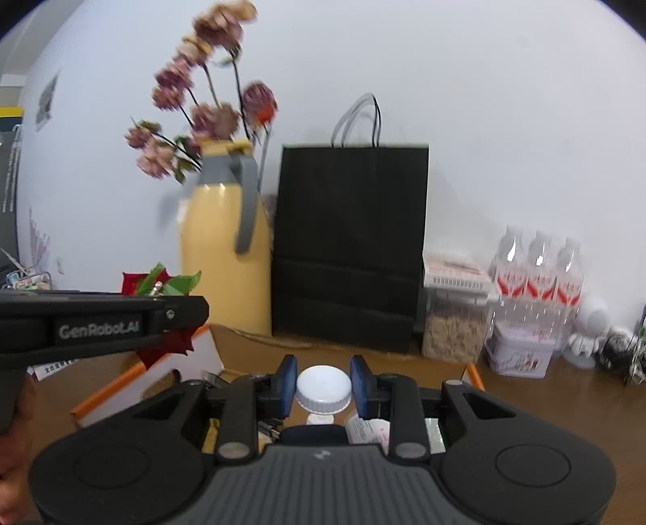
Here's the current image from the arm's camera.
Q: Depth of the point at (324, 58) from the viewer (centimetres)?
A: 49.0
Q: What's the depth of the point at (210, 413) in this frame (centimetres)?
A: 8.6
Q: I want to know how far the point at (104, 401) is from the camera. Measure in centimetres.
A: 20.1
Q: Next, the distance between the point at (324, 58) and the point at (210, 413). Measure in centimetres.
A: 66.5
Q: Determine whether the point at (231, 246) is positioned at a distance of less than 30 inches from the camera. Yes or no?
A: Yes.
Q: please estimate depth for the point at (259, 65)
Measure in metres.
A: 0.537
